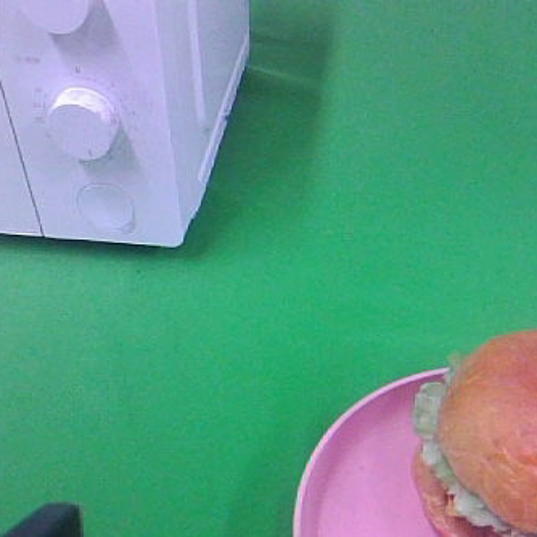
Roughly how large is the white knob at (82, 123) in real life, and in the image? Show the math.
Physical span ≈ 3.8 cm
Edges: (68, 152), (98, 92)
Apparent span = sqrt((98 - 68)^2 + (152 - 92)^2) = 67 px
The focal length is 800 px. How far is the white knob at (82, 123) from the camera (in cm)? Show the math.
Distance = focal length * physical span / apparent span = 800 * 3.8 / 67 = 45.4 cm
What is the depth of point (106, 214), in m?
0.506
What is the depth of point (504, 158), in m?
0.629
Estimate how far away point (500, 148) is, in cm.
63.8
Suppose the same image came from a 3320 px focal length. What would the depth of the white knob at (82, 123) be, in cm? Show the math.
Distance = focal length * physical span / apparent span = 3320 * 3.8 / 67 = 188.3 cm
